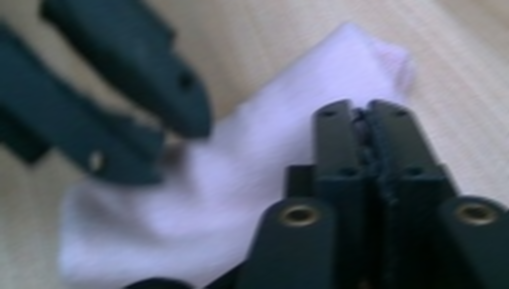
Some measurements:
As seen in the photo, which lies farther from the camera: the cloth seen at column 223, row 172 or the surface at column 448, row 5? The surface at column 448, row 5.
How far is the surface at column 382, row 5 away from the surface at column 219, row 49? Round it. 2in.
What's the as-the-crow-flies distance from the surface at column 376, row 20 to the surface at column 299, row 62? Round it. 2in.
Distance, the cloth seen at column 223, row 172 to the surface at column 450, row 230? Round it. 2in.
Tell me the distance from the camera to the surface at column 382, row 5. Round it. 6in.
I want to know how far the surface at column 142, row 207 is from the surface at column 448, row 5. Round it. 5in.
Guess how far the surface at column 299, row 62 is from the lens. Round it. 5in.
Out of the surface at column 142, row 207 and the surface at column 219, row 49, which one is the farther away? The surface at column 219, row 49.
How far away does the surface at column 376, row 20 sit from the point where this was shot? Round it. 6in.
